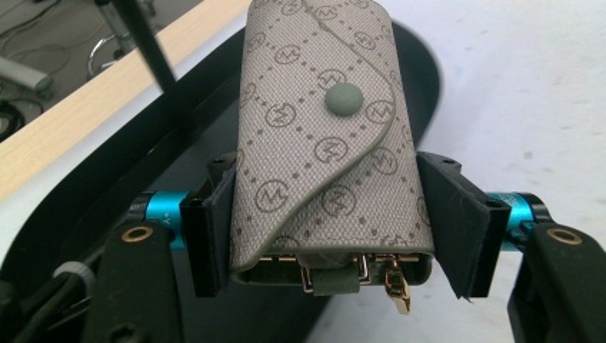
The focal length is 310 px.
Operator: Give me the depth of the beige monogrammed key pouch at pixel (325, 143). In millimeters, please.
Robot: 75 mm
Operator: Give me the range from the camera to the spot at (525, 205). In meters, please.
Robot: 0.075 m
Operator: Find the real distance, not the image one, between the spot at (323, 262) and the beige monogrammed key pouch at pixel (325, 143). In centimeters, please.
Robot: 2.9 cm
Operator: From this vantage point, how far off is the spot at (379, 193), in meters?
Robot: 0.075 m
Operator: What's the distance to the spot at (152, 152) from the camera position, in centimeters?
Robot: 19.5 cm
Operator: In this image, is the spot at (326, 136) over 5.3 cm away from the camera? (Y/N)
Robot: Y
